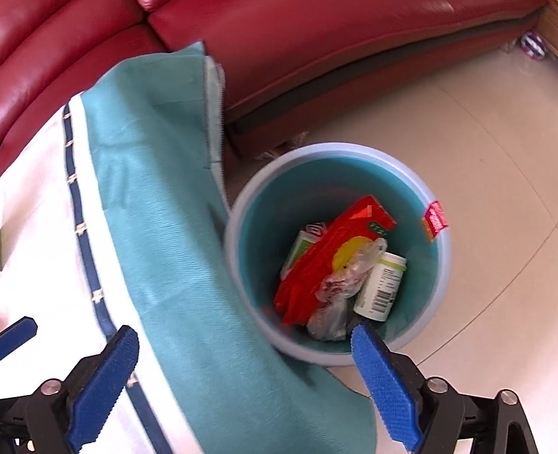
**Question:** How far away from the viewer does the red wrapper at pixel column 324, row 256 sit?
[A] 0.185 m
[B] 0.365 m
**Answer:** B

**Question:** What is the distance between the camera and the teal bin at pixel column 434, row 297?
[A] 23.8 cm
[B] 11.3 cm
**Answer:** A

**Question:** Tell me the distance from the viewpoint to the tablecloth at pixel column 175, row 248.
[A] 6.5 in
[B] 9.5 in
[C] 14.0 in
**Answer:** B

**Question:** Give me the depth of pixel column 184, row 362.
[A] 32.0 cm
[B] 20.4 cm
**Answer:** B

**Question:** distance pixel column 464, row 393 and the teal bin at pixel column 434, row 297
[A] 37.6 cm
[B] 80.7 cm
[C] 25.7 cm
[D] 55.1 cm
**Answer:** D

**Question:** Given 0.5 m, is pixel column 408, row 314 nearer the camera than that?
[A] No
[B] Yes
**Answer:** B

